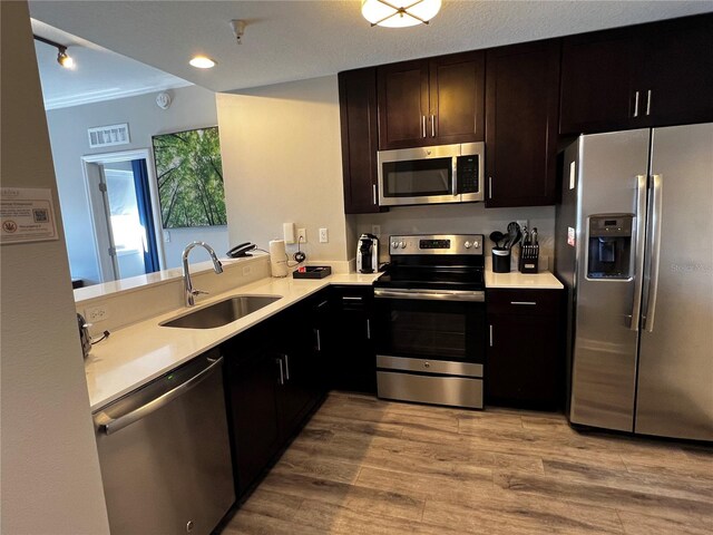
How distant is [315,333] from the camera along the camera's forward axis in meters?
2.59

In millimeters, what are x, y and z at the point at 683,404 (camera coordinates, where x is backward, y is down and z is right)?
(-2098, 742, 1778)

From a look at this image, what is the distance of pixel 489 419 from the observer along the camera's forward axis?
2.48 m

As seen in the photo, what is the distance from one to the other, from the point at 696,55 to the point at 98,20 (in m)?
3.20

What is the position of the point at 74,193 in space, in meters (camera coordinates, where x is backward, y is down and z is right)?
(-4.63, -0.89, -3.39)

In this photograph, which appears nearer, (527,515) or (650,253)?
(527,515)

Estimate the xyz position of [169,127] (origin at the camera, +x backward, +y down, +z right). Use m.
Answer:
(-4.13, -1.50, -2.00)

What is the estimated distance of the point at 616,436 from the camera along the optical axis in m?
2.27

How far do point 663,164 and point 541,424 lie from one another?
1.62m

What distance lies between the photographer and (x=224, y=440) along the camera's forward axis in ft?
5.40

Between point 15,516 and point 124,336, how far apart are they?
106cm

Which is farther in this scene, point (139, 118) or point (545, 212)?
point (139, 118)

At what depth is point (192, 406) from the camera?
1468 mm

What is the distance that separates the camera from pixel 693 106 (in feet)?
7.21

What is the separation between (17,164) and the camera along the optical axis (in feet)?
2.52

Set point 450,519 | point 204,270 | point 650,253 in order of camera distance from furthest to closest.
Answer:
point 204,270 → point 650,253 → point 450,519

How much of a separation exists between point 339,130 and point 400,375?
6.10 ft

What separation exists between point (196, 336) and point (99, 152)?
394cm

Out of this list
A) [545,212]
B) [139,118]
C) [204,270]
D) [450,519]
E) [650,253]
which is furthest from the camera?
[139,118]

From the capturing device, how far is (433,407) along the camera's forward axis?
2664 mm

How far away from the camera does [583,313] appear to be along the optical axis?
7.16 feet

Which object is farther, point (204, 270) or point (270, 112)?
point (270, 112)

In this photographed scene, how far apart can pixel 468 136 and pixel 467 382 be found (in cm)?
166
